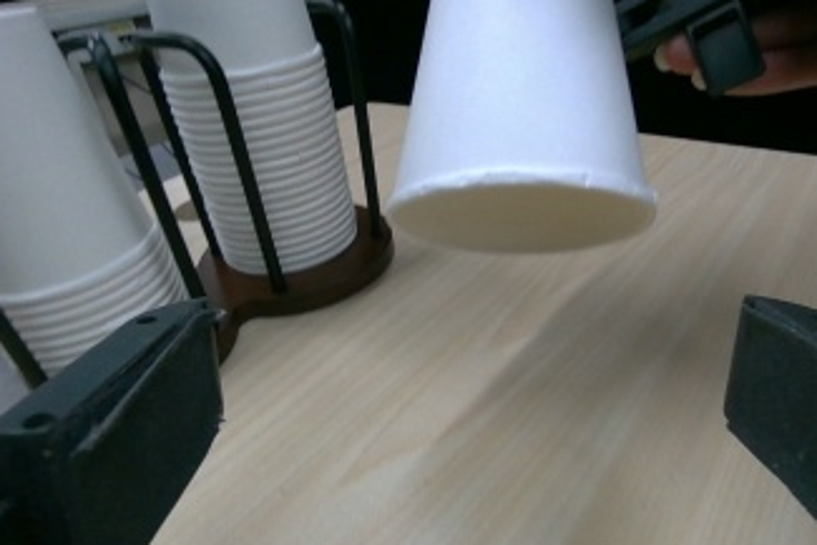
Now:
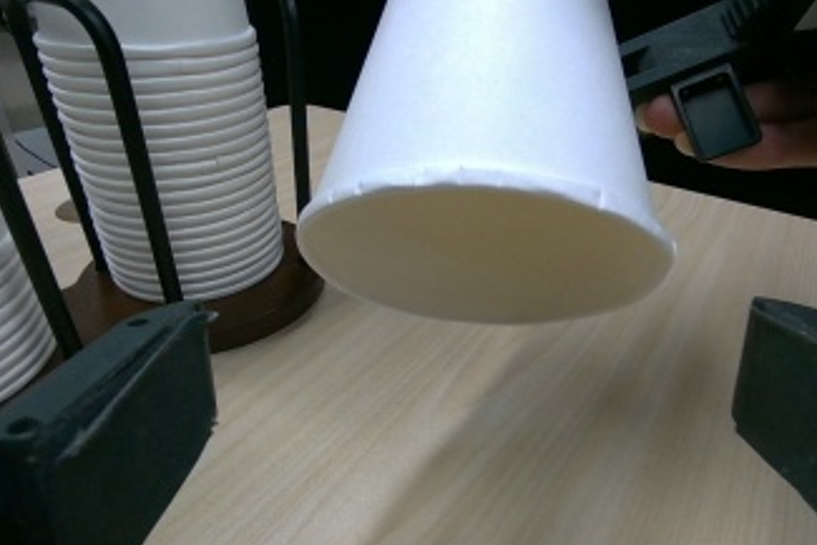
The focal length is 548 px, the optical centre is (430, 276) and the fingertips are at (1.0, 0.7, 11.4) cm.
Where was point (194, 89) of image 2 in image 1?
[279, 100]
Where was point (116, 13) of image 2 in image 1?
[218, 47]
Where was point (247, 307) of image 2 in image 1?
[328, 276]
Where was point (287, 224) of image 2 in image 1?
[360, 208]
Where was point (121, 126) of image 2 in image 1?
[229, 136]
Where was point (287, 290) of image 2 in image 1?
[362, 259]
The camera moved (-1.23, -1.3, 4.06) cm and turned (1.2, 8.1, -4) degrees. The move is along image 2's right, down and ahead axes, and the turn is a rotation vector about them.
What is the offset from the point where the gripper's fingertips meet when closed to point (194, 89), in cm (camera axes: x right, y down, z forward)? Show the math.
Match in image 1: (279, 100)
Lens distortion: small
With the camera's turn undone = (279, 100) rotated by (-1.2, -8.1, 4) degrees = (206, 91)
Shift in x = 206 − 194 = 12 px
Pixels from centre = 206 − 430 = -224 px
Depth = (focal length × move right − pixels from centre × move ahead) / shift = (548 × (-1.23) − (-224) × 4.06) / 12 = (-674.04 − (-909.44)) / 12 = 235.4 / 12 = 19.6 cm
Right of the camera = (x − centre x) × depth / focal length = (194 − 430) × 19.6 / 548 = -8.4 cm
Down from the camera = (y − centre y) × depth / focal length = (89 − 276) × 19.6 / 548 = -6.7 cm
Offset = (right, down, depth) − fingertips = (-8.4, -6.7, 19.6) − (1.0, 0.7, 11.4) = (-9.4, -7.4, 8.2) cm
Would the fingertips close on that exact spot? no
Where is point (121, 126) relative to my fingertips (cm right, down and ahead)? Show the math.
Match in image 1: (229, 136)
Lens distortion: small
With the camera's turn undone = (229, 136) rotated by (-1.2, -8.1, 4) degrees = (148, 122)
Shift in x = 148 − 121 = 27 px
Pixels from centre = 148 − 430 = -282 px
Depth = (focal length × move right − pixels from centre × move ahead) / shift = (548 × (-1.23) − (-282) × 4.06) / 27 = (-674.04 − (-1144.92)) / 27 = 470.88 / 27 = 17.4 cm
Right of the camera = (x − centre x) × depth / focal length = (121 − 430) × 17.4 / 548 = -9.8 cm
Down from the camera = (y − centre y) × depth / focal length = (126 − 276) × 17.4 / 548 = -4.8 cm
Offset = (right, down, depth) − fingertips = (-9.8, -4.8, 17.4) − (1.0, 0.7, 11.4) = (-10.8, -5.5, 6.0) cm
Would the fingertips close on that exact spot? no
